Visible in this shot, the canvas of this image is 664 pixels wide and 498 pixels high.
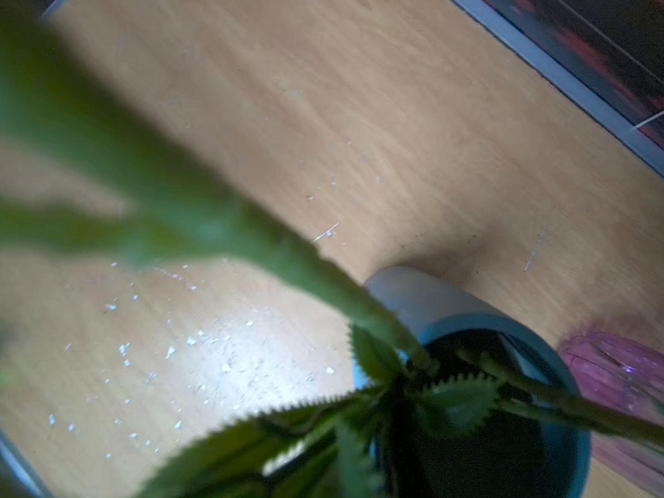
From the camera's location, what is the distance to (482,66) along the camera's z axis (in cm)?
30.2

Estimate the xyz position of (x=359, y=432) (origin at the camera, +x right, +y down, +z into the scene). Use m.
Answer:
(0.008, 0.044, 0.073)

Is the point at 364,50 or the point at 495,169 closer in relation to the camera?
the point at 495,169

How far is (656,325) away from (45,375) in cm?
67.4

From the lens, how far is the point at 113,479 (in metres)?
0.350

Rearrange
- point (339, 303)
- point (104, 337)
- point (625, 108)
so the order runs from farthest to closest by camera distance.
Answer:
point (104, 337) > point (625, 108) > point (339, 303)

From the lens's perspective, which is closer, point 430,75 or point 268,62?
point 430,75

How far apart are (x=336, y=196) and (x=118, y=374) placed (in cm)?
31.4

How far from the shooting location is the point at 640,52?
9.00 inches

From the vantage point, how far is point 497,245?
28.8cm

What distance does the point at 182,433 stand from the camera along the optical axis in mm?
339

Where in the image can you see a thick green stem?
(258, 240)

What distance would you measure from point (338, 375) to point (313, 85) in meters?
0.309

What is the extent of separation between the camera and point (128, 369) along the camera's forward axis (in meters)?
0.355

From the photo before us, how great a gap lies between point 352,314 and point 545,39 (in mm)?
390

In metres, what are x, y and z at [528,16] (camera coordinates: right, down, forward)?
(0.213, -0.234, 0.283)

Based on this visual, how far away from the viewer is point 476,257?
291 millimetres

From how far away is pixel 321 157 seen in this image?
329 millimetres
